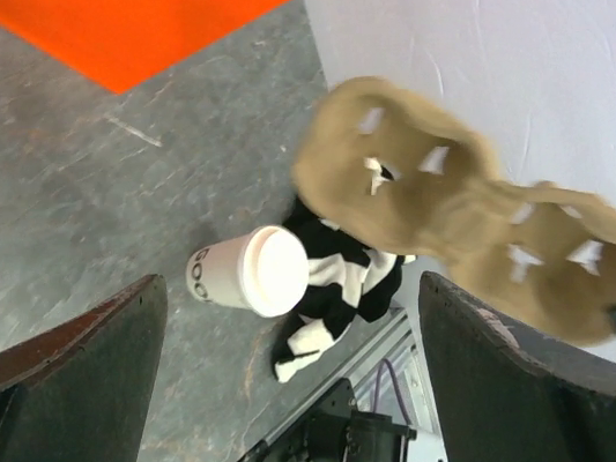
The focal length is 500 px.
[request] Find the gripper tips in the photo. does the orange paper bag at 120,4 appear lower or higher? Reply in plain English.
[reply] In the photo, the orange paper bag at 120,4 appears higher than the gripper tips.
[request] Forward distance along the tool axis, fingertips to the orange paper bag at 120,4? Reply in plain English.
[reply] Depth-wise, along the approach, the orange paper bag at 120,4 lies in front of the fingers by 0.298 m.
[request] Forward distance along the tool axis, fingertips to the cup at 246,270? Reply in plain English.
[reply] Depth-wise, along the approach, the cup at 246,270 lies in front of the fingers by 0.181 m.
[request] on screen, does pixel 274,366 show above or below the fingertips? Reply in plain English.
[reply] In the picture, pixel 274,366 is below the fingertips.
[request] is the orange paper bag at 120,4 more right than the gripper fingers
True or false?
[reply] false
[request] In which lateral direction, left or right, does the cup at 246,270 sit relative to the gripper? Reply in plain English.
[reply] Horizontally, the cup at 246,270 is offset from the gripper to the left.
